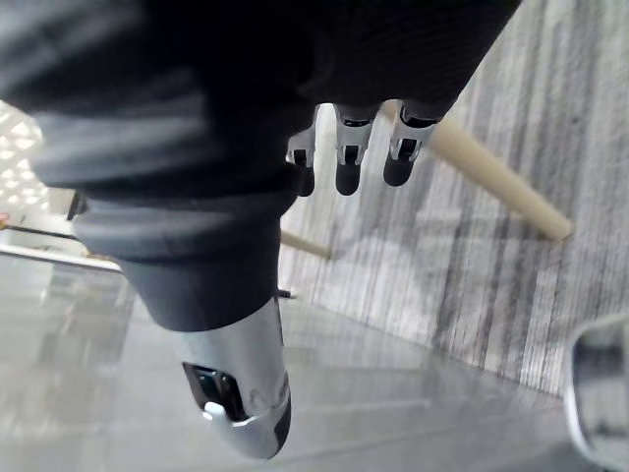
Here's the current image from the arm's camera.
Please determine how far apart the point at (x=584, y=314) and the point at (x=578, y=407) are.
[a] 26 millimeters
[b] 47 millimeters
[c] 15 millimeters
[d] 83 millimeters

d

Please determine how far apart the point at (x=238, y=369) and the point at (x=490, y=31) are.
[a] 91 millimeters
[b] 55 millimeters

a

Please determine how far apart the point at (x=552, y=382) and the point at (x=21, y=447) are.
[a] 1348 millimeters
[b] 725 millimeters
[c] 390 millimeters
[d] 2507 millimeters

c

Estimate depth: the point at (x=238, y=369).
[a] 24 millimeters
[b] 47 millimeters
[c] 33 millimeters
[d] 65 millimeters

d

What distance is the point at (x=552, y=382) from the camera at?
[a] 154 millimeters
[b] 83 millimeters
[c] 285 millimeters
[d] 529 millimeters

c

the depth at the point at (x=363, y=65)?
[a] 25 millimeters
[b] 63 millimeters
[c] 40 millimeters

b

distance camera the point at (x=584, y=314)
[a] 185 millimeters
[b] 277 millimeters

b

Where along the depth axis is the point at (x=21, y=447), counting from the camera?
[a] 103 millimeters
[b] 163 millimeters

a

